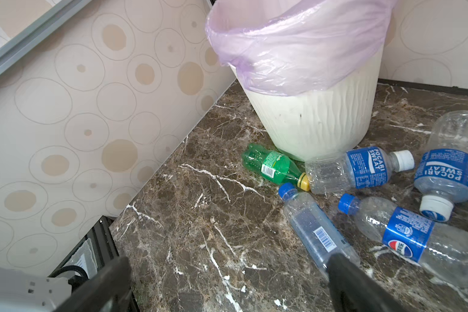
Q1. From this vantage point, how far off is the Pepsi bottle at pixel (407,234) in m? Number only.
A1. 0.264

Q2. Checking: how far is the Pepsi bottle at pixel (407,234) from the pale pink bag at pixel (301,41) in m? Number only.
A2. 0.266

Q3. how far is it the green bottle at pixel (272,164) to the white ribbed bin at pixel (316,120)
Measure in m. Number only.
A3. 0.122

